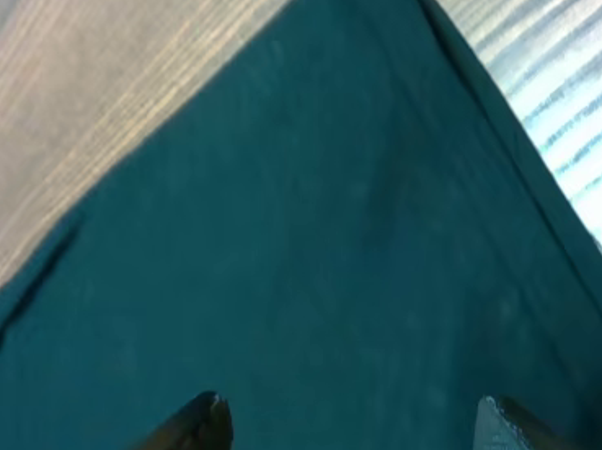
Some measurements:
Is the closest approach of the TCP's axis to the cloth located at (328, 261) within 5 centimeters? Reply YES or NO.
YES
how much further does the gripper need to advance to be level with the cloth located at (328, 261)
approx. 10.8 centimeters
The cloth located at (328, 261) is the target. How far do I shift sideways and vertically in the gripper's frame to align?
left by 0.9 centimeters; down by 2.5 centimeters
